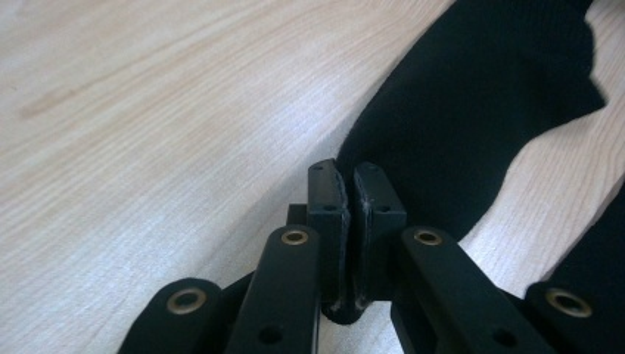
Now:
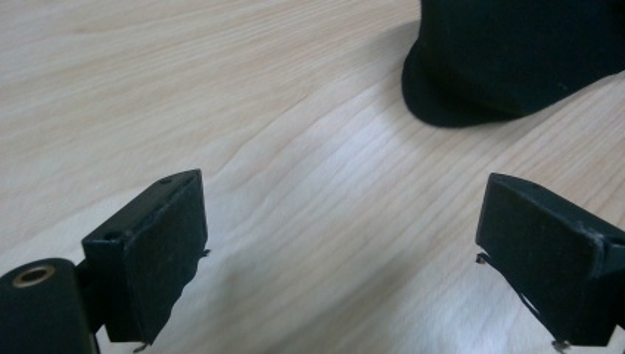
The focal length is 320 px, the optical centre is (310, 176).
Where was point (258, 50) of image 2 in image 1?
[54, 231]
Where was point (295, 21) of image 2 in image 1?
[108, 163]
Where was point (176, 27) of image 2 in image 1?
out of view
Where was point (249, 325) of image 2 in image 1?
out of view
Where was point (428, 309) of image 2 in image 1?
out of view
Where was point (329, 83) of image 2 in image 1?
[159, 263]
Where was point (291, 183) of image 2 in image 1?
out of view
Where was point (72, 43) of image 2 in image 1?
out of view
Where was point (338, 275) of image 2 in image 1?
out of view
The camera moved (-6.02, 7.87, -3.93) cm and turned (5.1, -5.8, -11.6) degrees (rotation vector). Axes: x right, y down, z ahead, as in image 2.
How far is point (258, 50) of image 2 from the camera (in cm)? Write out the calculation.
In image 1: (54, 231)
Lens distortion: small
With the camera's turn undone = (54, 231) rotated by (-5.1, 5.8, 11.6) degrees = (93, 209)
Parallax in x = 93 - 258 = -165 px
Pixels from centre = 93 - 310 = -217 px
Depth = (focal length · move right - pixels from centre · move ahead) / parallax = (320 · (-6.02) - (-217) · (-3.93)) / (-165) = (-1926.4 - 852.81) / (-165) = -2779.21 / (-165) = 16.8 cm
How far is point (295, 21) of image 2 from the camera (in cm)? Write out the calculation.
In image 1: (108, 163)
Lens distortion: small
With the camera's turn undone = (108, 163) rotated by (-5.1, 5.8, 11.6) degrees = (155, 156)
Parallax in x = 155 - 295 = -140 px
Pixels from centre = 155 - 310 = -155 px
Depth = (focal length · move right - pixels from centre · move ahead) / parallax = (320 · (-6.02) - (-155) · (-3.93)) / (-140) = (-1926.4 - 609.15) / (-140) = -2535.55 / (-140) = 18.1 cm
